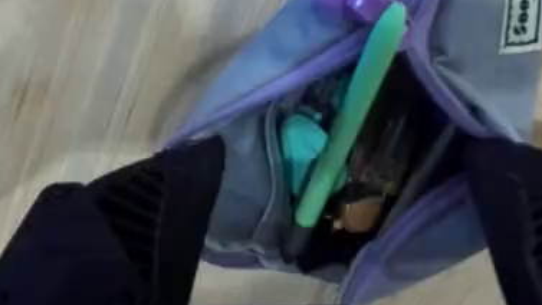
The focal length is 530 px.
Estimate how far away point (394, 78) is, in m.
0.209
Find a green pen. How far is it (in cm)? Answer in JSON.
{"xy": [386, 33], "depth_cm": 19.0}
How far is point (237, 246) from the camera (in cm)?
22.2
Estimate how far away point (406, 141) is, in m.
0.217
